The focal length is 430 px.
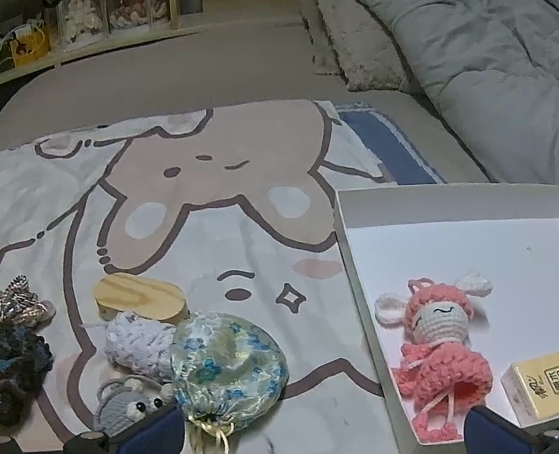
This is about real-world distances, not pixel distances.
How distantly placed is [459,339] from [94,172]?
502mm

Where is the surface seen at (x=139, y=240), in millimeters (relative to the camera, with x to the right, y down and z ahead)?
(-152, 10, 446)

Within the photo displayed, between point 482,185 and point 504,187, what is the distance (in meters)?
0.032

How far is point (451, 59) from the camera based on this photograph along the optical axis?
2.147 ft

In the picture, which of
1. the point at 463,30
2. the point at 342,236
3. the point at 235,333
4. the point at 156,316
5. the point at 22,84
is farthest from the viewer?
the point at 22,84

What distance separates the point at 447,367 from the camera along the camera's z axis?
0.854 ft

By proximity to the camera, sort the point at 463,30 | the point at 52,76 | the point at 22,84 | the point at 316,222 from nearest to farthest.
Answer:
1. the point at 316,222
2. the point at 463,30
3. the point at 52,76
4. the point at 22,84

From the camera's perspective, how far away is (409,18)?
2.355 feet

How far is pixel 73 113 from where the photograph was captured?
74.4cm

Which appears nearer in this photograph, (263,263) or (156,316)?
(156,316)

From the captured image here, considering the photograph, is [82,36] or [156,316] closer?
[156,316]

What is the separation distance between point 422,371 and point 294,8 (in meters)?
1.221

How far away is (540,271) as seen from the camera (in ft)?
1.289

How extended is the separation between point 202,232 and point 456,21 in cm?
60.6

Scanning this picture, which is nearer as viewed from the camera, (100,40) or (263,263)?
(263,263)

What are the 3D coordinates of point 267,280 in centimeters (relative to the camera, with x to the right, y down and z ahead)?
(-1.1, 5.0, 39.6)

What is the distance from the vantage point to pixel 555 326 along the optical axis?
1.100 ft

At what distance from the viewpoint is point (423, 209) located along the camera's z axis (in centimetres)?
44.3

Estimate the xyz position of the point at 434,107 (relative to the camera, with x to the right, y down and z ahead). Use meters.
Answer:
(0.267, -0.223, 0.706)

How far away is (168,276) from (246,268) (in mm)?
77

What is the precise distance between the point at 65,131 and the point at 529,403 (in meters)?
0.775

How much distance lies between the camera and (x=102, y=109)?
74.5 centimetres

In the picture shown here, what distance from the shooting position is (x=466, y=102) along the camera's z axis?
615 mm
